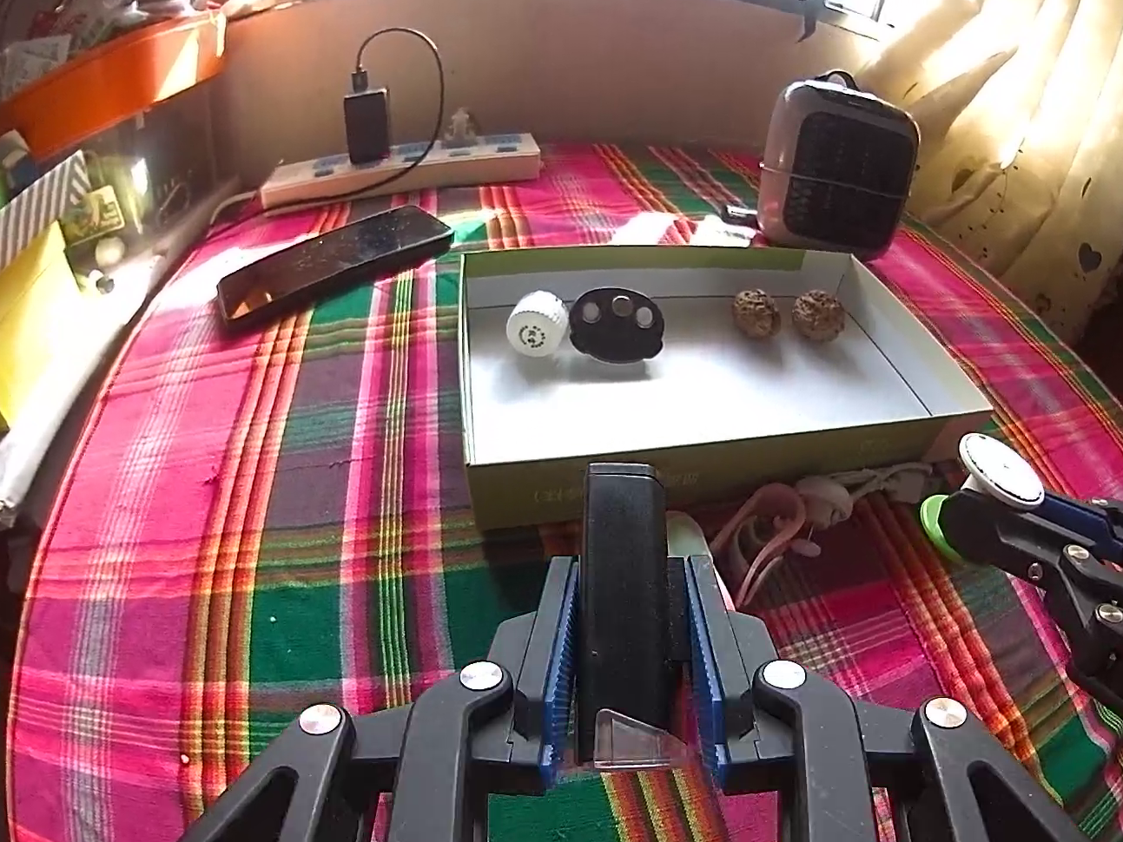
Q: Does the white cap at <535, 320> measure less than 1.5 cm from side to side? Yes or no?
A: no
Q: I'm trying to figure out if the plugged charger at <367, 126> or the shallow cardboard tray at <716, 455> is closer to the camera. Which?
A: Pretty sure it's the shallow cardboard tray.
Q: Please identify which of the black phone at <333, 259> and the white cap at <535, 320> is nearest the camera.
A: The white cap, it seems.
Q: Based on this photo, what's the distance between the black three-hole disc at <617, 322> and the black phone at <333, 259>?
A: About 19.3 cm apart.
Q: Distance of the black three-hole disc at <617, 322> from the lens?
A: Around 25.3 cm.
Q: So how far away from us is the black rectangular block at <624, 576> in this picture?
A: 10.5 cm or so.
